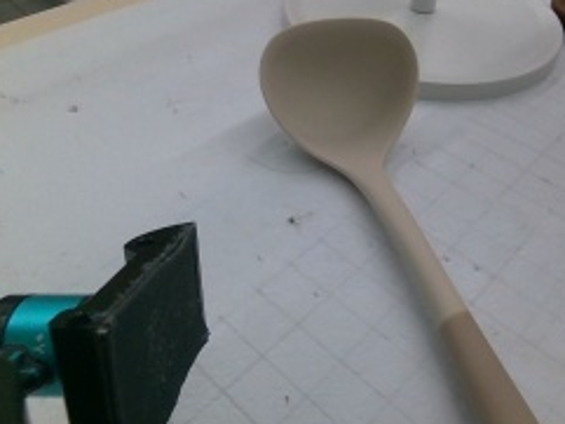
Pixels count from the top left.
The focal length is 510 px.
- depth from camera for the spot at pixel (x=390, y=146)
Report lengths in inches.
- 10.7 in
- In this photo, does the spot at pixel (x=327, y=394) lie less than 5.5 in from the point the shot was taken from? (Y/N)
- N
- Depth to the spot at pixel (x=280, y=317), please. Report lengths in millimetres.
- 210 mm
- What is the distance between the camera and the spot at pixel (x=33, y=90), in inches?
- 12.8 in
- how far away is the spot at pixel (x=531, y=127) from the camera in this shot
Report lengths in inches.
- 11.7 in
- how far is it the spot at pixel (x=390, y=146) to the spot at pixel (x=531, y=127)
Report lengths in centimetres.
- 9.8 cm
